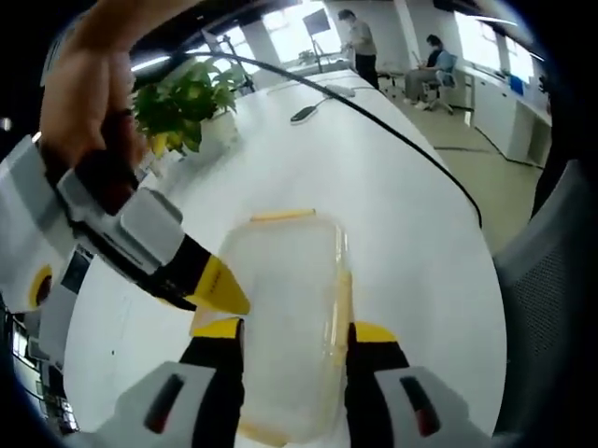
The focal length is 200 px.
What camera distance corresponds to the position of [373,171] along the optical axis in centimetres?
28.8

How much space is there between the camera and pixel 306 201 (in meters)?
0.287

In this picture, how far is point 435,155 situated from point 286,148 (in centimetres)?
31.2

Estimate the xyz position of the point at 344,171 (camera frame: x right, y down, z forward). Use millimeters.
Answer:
(78, -98, 306)

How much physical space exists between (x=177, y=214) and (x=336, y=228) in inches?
7.27

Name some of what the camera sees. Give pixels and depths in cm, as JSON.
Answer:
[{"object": "table", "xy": [392, 215], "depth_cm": 22.8}, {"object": "container", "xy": [285, 309], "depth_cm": 19.6}]

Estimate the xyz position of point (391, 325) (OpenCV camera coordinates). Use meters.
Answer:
(0.089, 0.087, 0.154)

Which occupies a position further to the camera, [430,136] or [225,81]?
[430,136]

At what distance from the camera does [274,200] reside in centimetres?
31.0

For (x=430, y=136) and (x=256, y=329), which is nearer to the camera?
(x=256, y=329)

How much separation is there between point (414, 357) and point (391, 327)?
1.57 inches

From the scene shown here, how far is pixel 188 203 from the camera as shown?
40.9cm

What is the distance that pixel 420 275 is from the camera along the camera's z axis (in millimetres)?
172

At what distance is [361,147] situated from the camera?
1.112 ft

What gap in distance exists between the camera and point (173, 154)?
2.156 feet

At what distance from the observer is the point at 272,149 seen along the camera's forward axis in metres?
0.430

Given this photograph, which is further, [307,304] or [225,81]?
[225,81]

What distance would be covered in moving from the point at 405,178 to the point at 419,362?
0.246m
